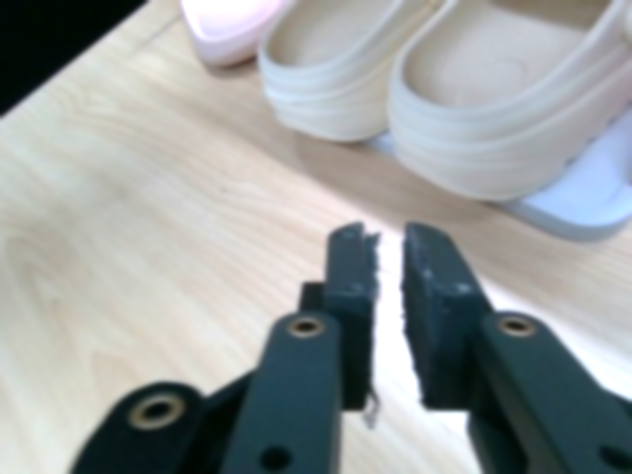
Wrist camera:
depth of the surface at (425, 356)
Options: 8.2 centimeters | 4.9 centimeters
8.2 centimeters
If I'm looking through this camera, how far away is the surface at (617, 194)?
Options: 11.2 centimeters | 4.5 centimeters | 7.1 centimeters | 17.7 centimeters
17.7 centimeters
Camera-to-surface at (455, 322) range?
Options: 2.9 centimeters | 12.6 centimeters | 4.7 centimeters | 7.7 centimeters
7.7 centimeters
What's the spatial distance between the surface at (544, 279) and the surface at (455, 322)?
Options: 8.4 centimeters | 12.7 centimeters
12.7 centimeters
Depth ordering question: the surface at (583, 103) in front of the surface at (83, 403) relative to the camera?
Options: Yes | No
Yes
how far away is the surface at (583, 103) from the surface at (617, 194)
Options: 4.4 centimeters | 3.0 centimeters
4.4 centimeters
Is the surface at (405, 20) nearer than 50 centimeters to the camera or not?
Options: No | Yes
Yes
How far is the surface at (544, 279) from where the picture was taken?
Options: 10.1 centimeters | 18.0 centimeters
18.0 centimeters
